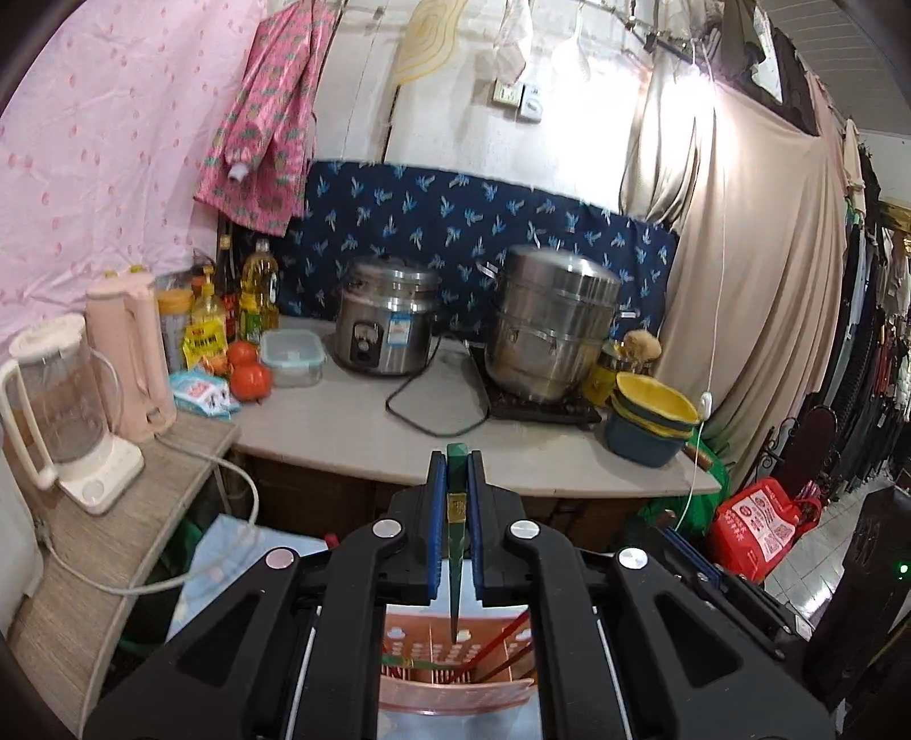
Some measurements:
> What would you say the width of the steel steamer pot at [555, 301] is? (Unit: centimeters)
Maybe 26.0 centimeters.
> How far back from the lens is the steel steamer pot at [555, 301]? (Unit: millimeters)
About 665 millimeters from the camera.
